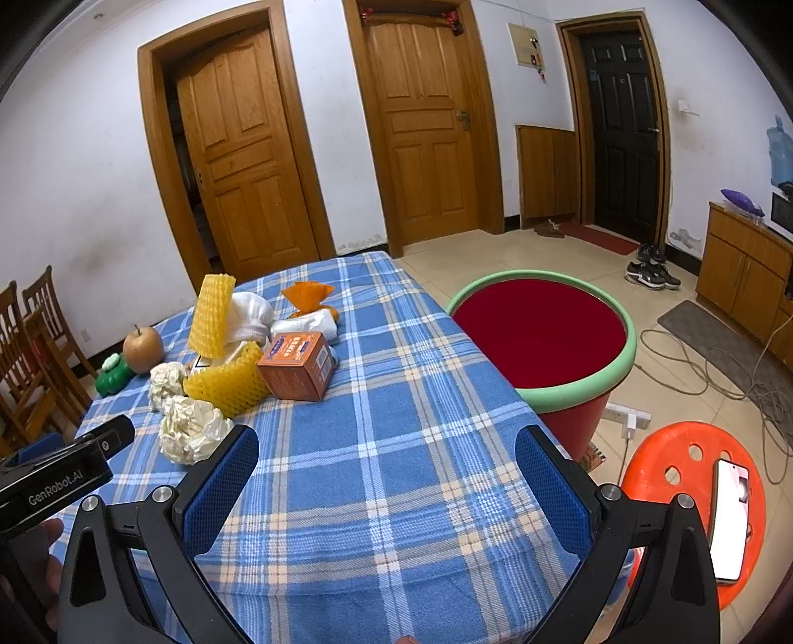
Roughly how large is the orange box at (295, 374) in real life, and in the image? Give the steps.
True size ≈ 5.9 cm
Opposite edges: (295, 332), (295, 399)
Size in the image = 399 - 332 = 67 px
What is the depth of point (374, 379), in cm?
26.8
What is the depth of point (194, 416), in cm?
19.7
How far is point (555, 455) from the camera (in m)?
0.08
